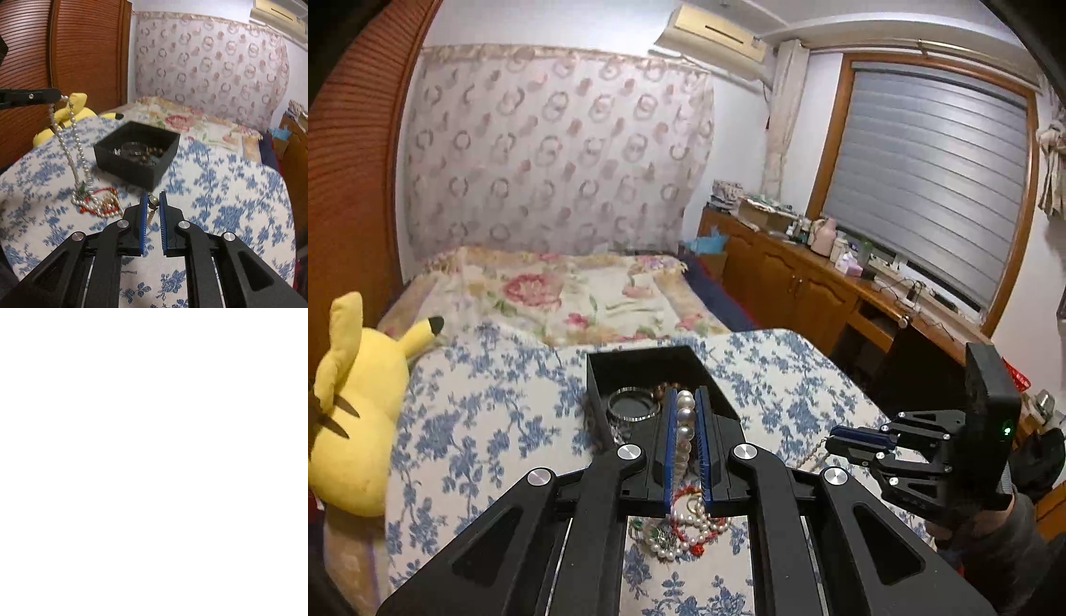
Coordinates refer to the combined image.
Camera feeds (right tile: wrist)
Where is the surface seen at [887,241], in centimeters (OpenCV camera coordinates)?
(124.3, -50.4, 144.3)

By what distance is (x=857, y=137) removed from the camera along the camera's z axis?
146.4 centimetres

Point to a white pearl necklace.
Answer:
[686, 428]

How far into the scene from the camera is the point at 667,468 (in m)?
0.074

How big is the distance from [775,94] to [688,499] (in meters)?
2.592

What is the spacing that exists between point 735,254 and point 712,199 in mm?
620

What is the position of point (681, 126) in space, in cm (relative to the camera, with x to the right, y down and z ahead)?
(-4.3, -145.5, 181.9)

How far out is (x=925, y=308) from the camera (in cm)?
118.6

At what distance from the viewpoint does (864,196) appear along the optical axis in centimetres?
152.9

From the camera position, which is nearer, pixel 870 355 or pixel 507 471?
pixel 507 471

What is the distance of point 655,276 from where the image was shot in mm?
1361

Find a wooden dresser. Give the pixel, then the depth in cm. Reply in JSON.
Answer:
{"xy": [806, 279], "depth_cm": 151.5}

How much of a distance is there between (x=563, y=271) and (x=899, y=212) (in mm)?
1900

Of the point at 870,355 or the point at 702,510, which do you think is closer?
the point at 702,510

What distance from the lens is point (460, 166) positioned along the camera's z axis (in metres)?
1.271

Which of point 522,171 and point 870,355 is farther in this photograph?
point 522,171

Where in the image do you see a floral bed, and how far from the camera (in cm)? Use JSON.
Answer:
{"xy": [573, 294], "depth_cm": 108.1}

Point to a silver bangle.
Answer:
(632,404)

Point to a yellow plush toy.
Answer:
(350, 402)

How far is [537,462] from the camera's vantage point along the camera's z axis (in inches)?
9.09

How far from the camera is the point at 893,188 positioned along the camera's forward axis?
52.44 inches

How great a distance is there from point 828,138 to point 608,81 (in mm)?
1592
